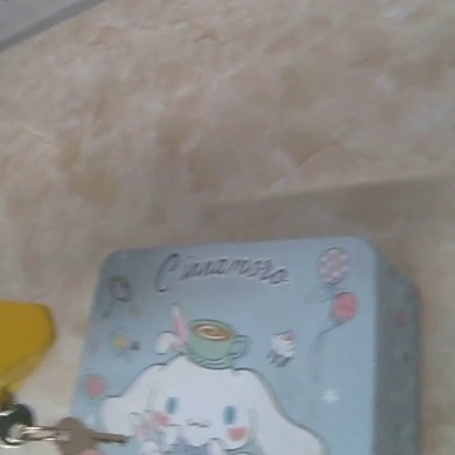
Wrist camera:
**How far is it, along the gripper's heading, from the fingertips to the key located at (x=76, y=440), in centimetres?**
approx. 13.1cm

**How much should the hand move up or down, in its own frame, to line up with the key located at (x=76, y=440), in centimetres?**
down by 18.6cm

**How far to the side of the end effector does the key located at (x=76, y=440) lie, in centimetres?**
left by 7.4cm

